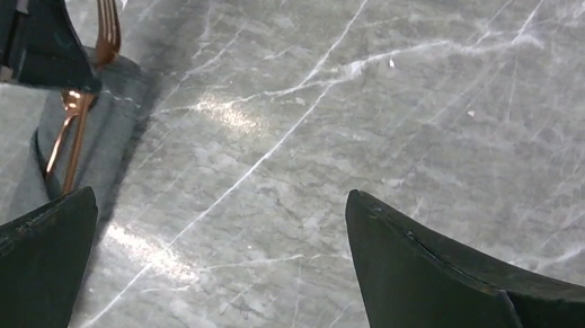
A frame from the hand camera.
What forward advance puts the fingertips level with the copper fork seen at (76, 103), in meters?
About 0.207 m.
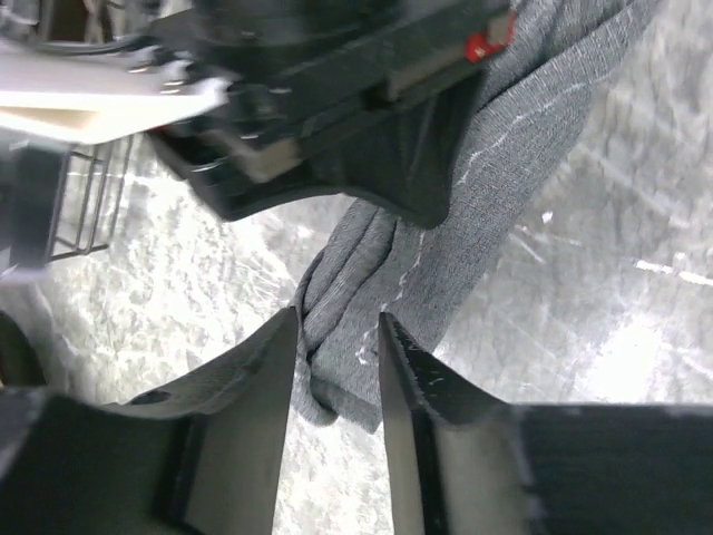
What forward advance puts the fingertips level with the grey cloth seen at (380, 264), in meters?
About 0.049 m.
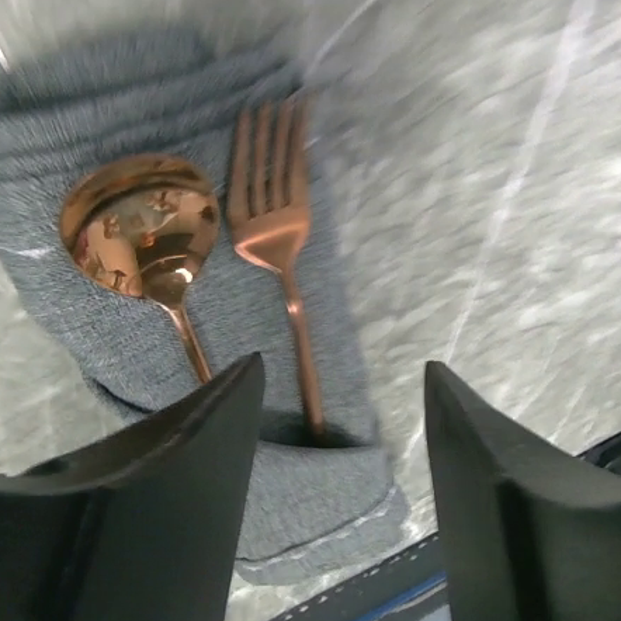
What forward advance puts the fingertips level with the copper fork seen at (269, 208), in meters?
About 0.045 m.
